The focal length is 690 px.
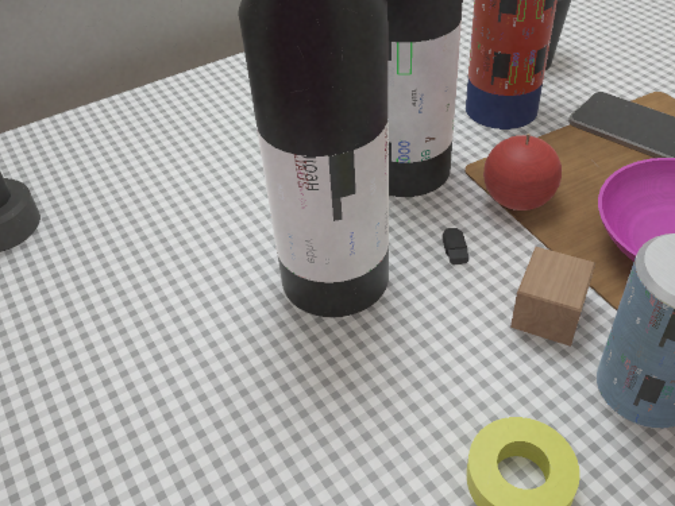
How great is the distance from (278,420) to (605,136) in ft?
1.409

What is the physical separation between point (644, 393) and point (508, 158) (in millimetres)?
226

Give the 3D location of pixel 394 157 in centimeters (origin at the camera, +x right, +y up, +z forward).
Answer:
(5.0, 8.4, 60.7)

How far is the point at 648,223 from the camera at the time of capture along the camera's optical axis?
0.586 meters

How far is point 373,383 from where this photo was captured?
494mm

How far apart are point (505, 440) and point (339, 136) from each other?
21.6cm

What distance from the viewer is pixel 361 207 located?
46.9 cm

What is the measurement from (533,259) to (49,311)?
0.381 m

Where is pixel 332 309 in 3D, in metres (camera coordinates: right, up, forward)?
(-0.004, -0.043, 0.533)

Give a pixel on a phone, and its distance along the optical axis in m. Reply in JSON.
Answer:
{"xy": [647, 130], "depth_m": 0.673}

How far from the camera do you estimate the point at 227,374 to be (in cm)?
50.8

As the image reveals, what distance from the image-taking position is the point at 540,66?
2.183 feet

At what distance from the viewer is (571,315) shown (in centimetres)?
48.4

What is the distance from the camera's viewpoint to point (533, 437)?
43.6 centimetres

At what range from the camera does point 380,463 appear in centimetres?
45.1

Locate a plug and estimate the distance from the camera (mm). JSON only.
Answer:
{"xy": [455, 246], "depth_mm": 573}
